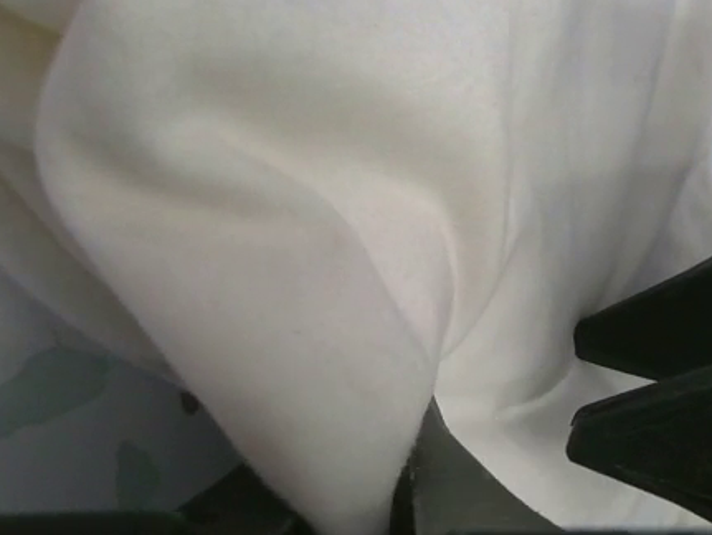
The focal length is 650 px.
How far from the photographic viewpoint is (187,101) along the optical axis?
0.087 metres

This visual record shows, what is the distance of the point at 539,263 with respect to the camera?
180 millimetres

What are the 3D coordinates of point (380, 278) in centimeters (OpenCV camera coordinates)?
(0.4, 0.2, 10.1)

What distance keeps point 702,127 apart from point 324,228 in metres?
0.186

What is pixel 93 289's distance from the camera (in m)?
0.106

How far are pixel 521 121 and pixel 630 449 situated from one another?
84mm

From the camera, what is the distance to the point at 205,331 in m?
0.086

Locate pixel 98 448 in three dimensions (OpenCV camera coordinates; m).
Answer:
(-0.045, 0.032, 0.117)

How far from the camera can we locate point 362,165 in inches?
4.14

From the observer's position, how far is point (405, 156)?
4.32 inches

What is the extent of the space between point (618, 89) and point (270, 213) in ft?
0.475

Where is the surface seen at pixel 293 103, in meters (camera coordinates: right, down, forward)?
(-0.009, -0.024, 0.095)

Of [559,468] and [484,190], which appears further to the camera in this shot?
[559,468]

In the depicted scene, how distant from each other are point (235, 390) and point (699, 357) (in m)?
0.171

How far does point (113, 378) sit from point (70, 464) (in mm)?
16

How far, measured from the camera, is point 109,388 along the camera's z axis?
117mm

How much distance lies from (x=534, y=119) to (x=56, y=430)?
124 mm

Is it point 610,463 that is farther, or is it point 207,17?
point 610,463

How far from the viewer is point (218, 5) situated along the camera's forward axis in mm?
86

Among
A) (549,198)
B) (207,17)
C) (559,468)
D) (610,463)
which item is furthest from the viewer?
(559,468)

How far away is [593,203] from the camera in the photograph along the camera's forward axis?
19.8 centimetres

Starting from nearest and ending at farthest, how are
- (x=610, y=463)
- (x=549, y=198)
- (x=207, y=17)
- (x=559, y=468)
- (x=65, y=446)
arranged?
1. (x=207, y=17)
2. (x=65, y=446)
3. (x=610, y=463)
4. (x=549, y=198)
5. (x=559, y=468)
